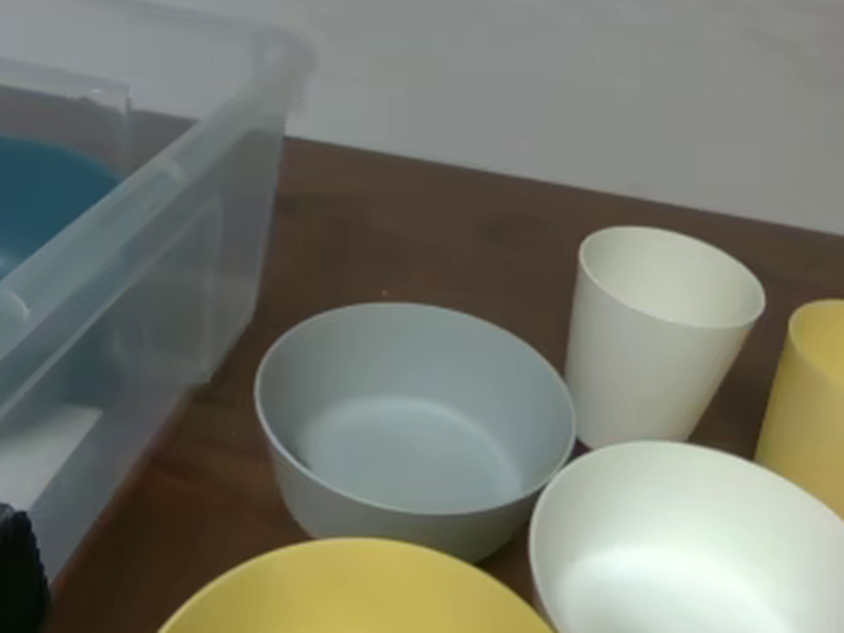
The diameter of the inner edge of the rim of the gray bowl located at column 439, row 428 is 4.4 in.
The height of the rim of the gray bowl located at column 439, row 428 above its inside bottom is 1.8 in.
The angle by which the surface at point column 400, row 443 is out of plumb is 88 degrees.
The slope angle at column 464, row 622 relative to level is 77 degrees.
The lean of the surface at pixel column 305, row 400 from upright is 20 degrees.
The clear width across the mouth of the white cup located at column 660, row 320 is 2.8 in.
